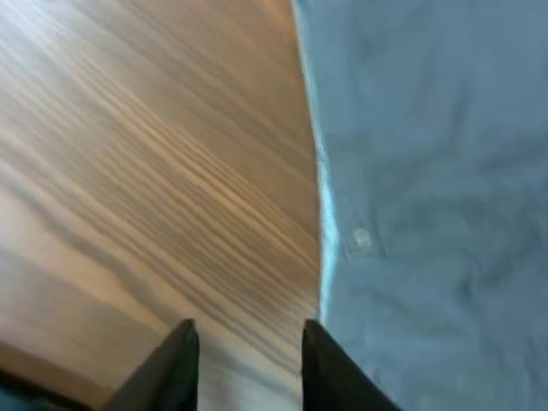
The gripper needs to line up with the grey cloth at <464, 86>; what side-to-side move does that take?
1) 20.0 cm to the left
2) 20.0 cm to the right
2)
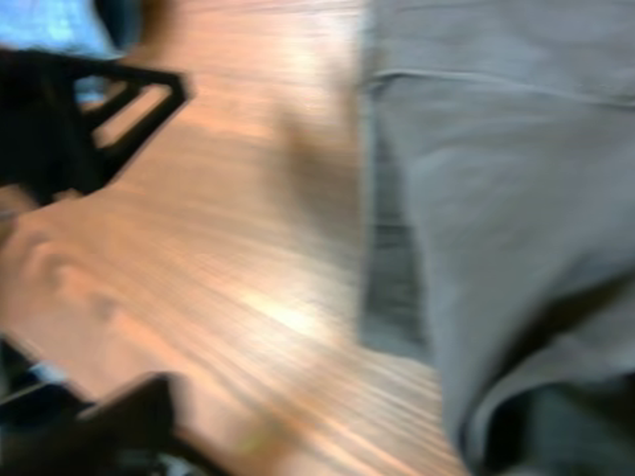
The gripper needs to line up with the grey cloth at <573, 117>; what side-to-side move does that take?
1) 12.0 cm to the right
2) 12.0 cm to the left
1)
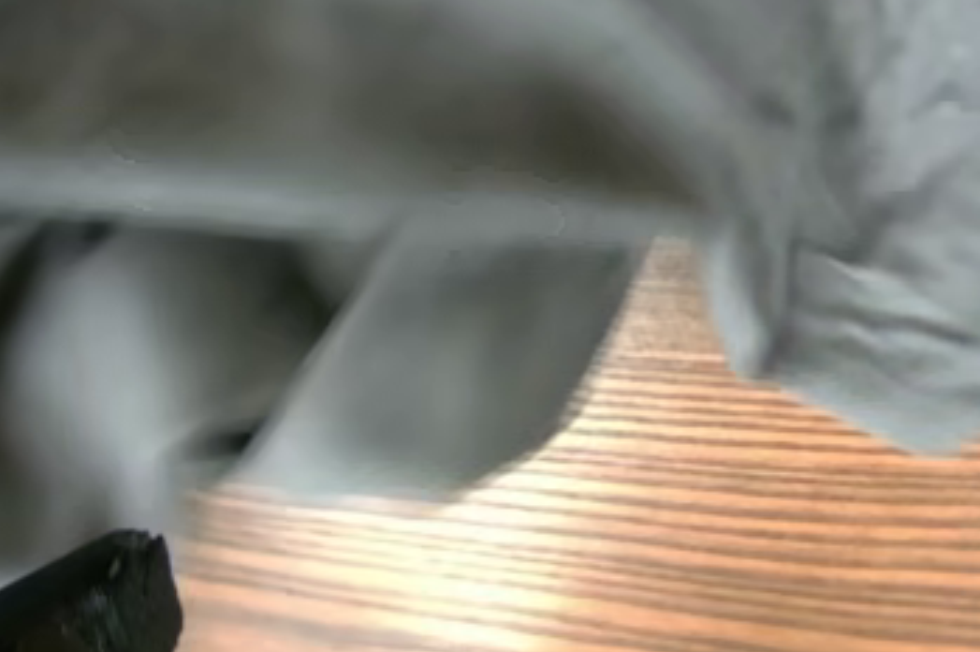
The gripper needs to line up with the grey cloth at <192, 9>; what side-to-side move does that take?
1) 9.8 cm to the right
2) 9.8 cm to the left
2)
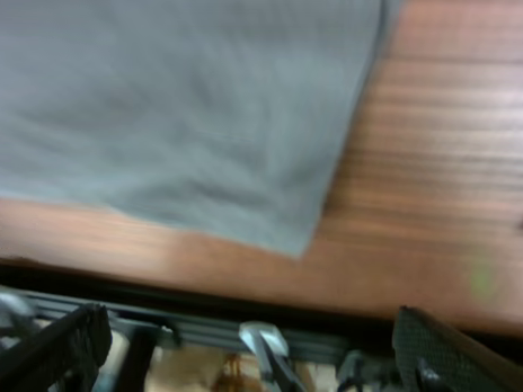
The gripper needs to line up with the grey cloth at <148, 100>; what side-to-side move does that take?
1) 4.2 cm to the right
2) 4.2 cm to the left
2)
